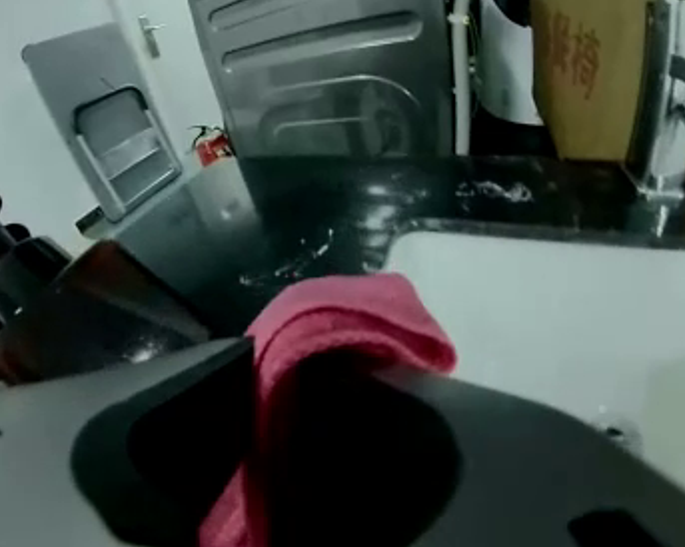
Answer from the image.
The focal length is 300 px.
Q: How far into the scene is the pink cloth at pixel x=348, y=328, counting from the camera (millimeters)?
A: 98 mm
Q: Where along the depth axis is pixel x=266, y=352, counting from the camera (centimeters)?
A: 9.4 cm
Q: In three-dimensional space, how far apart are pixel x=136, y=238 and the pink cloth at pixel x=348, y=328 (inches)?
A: 10.8 in
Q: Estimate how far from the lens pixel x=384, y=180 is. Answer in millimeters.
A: 271 mm
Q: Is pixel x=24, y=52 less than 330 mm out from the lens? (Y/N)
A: N
